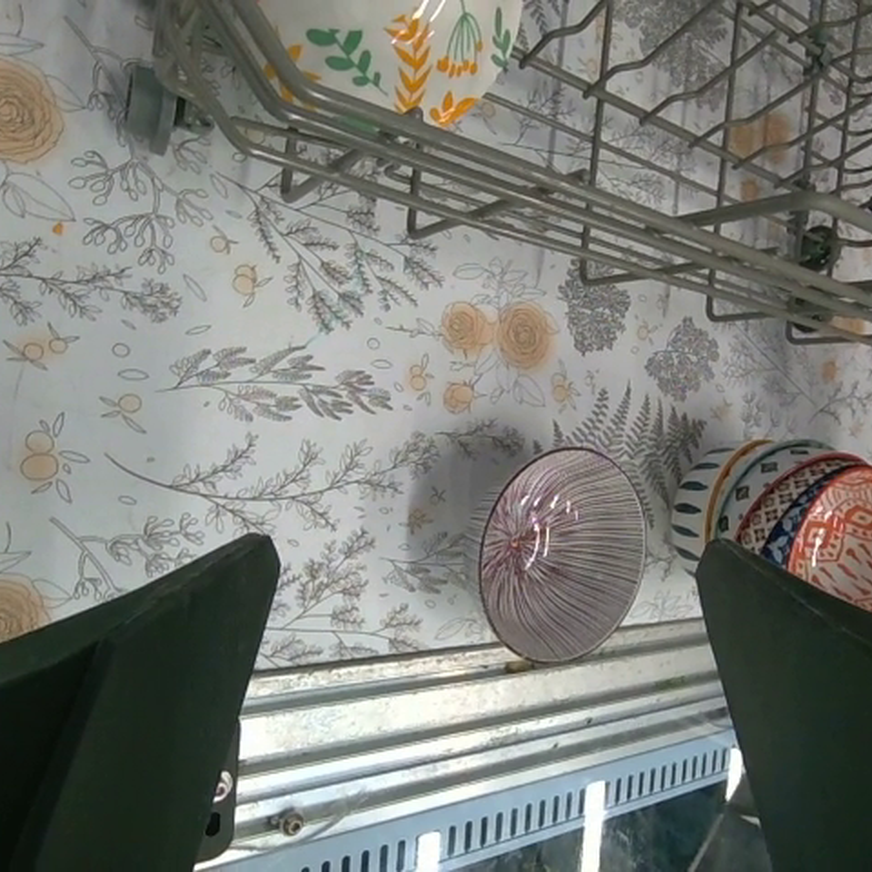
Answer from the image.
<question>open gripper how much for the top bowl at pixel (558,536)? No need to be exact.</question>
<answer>roughly 10 cm</answer>
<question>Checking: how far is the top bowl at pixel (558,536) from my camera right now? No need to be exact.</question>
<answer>It's roughly 41 cm from the lens.</answer>
